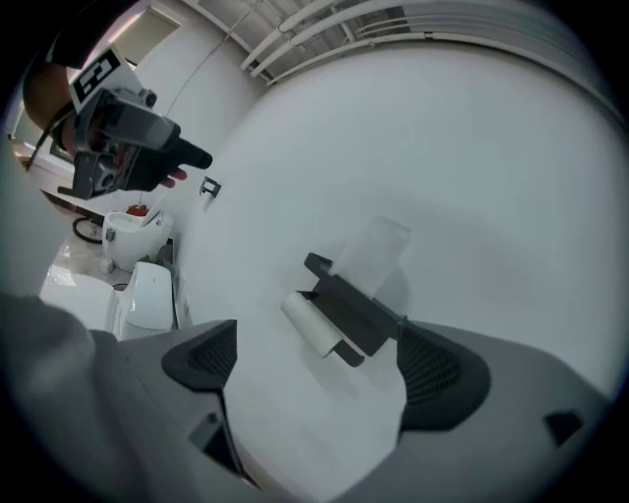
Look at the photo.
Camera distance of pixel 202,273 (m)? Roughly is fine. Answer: 0.65 meters
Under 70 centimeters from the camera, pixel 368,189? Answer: yes
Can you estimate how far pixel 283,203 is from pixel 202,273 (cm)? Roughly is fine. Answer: 59 centimeters
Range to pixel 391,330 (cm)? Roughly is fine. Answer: 14 centimeters
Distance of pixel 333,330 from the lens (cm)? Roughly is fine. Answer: 19 centimeters
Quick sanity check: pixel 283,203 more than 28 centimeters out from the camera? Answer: yes
